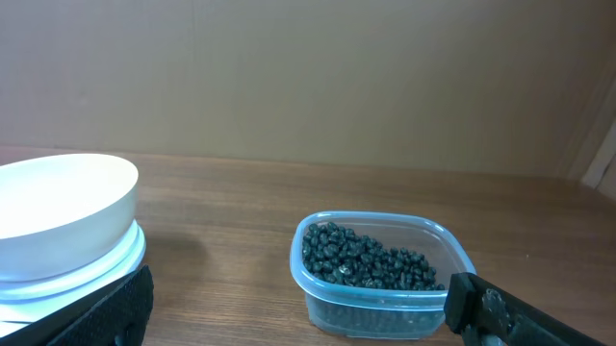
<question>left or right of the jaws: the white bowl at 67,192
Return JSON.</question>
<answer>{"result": "left"}</answer>
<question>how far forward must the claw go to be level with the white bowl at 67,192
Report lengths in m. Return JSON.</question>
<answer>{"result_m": 0.250}</answer>
